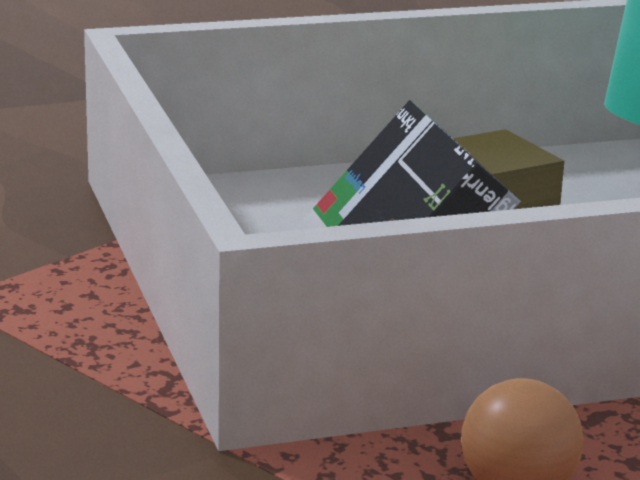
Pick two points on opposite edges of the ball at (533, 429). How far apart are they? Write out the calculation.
True span ≈ 3.8 cm
Edges: (462, 429), (581, 429)
Span in the image = 581 - 462 = 119 px
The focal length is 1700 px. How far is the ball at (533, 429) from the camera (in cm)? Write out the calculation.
Depth = focal length * true span / span in the image = 1700 * 3.8 / 119 = 54.3 cm
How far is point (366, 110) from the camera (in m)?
0.83
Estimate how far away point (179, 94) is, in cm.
79.5
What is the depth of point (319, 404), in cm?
58.9
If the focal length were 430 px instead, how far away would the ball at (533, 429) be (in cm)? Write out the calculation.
Depth = focal length * true span / span in the image = 430 * 3.8 / 119 = 13.7 cm
